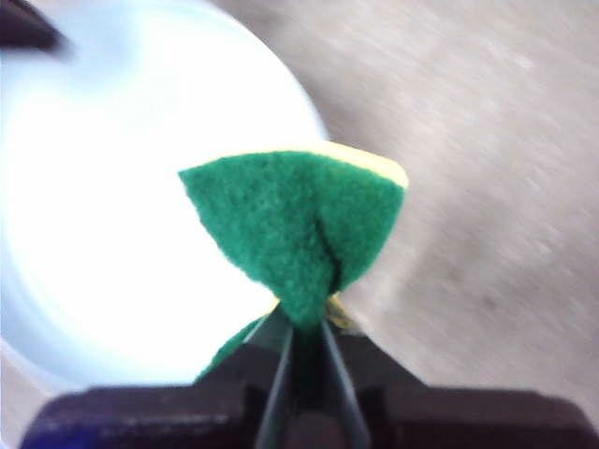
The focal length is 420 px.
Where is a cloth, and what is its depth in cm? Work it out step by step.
Pixel: (294, 224)
Edge pixels: (252, 152), (369, 267)
Size in pixels = √((369 − 252)² + (267 − 152)²) = 164 px
Physical size ≈ 4.5 cm
Depth = focal length × physical size ÷ size in pixels = 420 × 4.5 ÷ 164 = 11.5 cm
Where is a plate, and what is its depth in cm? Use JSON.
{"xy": [122, 224], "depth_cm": 24.1}
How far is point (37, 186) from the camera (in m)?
0.244
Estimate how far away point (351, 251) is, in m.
0.115
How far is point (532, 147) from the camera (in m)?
0.273
